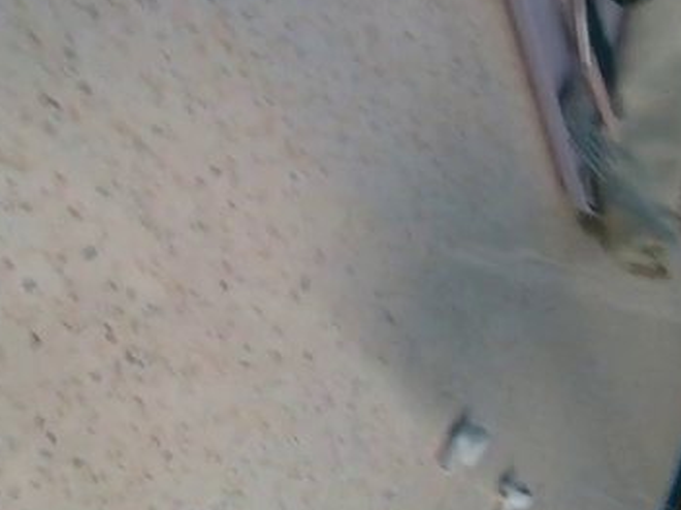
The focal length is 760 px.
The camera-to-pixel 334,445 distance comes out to 317 mm.
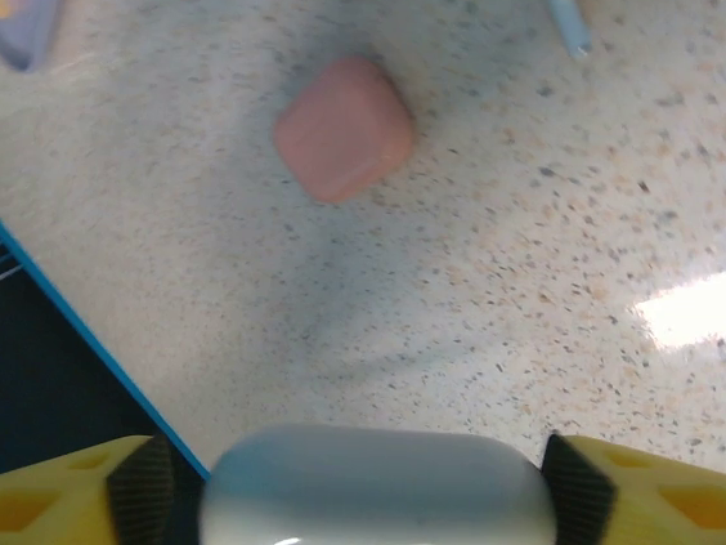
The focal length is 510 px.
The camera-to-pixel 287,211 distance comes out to 257 mm.
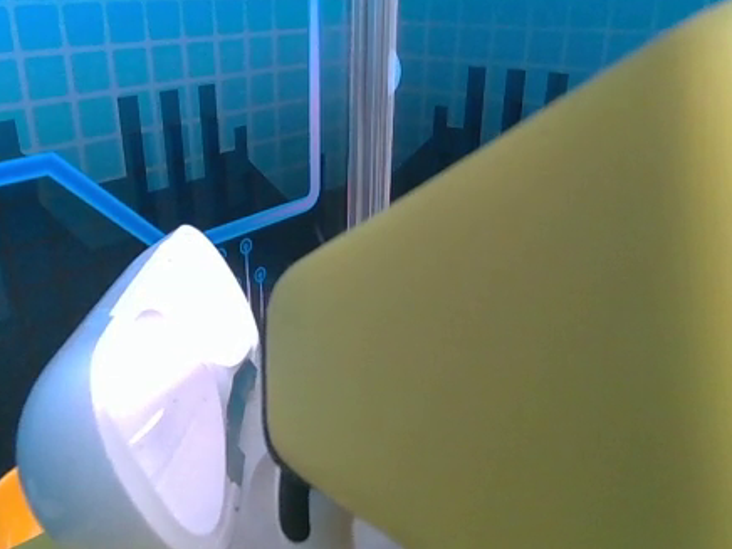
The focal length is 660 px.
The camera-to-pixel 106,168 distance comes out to 526 mm.
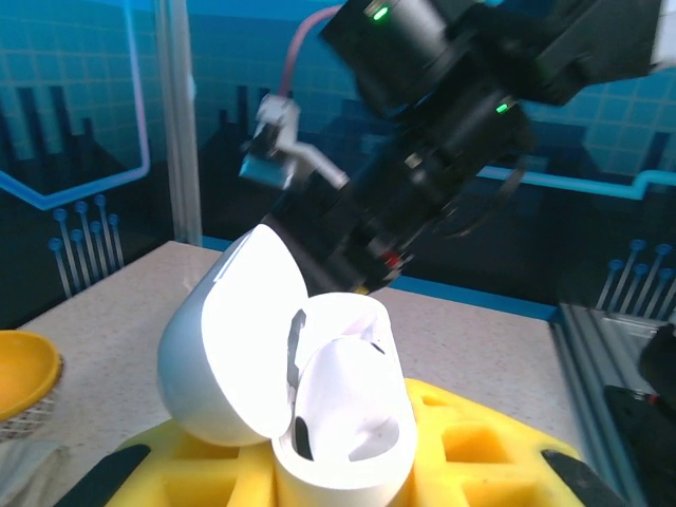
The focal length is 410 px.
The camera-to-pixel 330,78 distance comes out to 679 mm.
